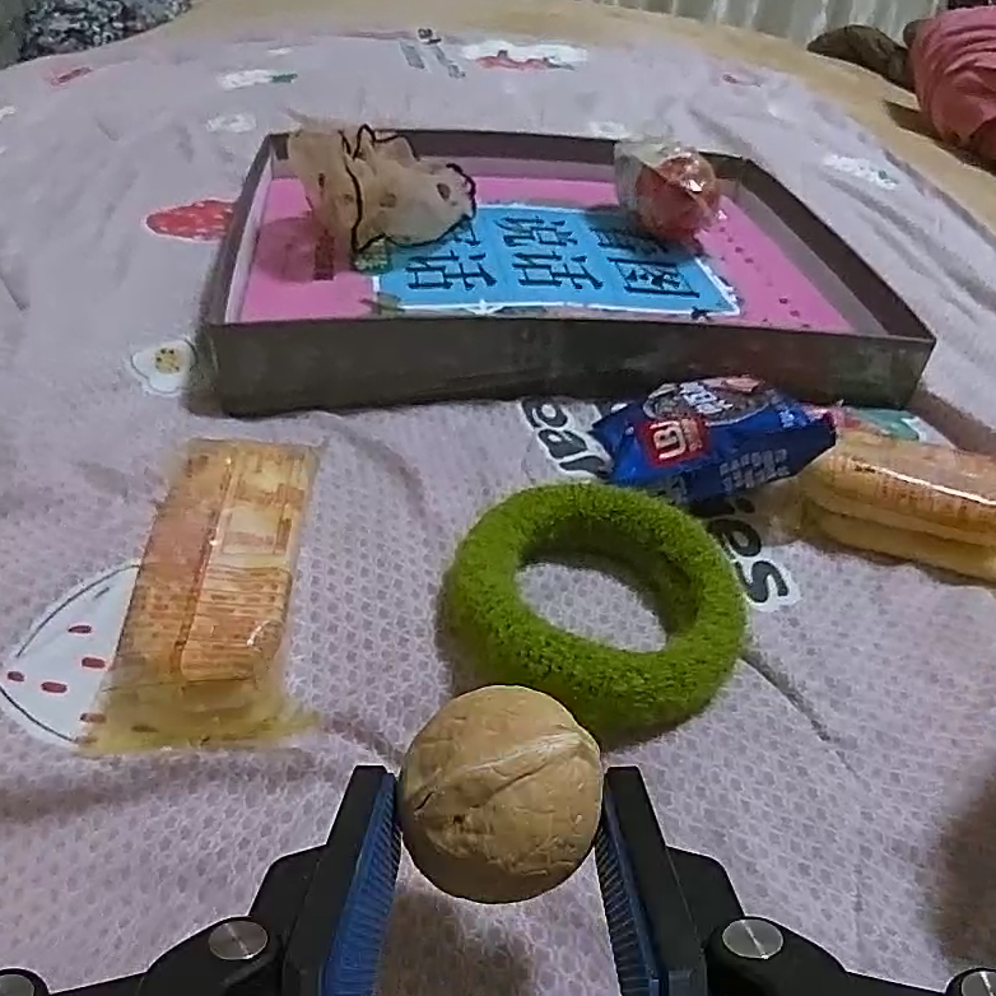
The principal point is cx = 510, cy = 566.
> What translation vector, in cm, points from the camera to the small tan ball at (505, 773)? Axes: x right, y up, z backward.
(0.0, -2.6, -10.6)
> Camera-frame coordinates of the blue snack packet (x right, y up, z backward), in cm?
(5.7, 4.3, -22.8)
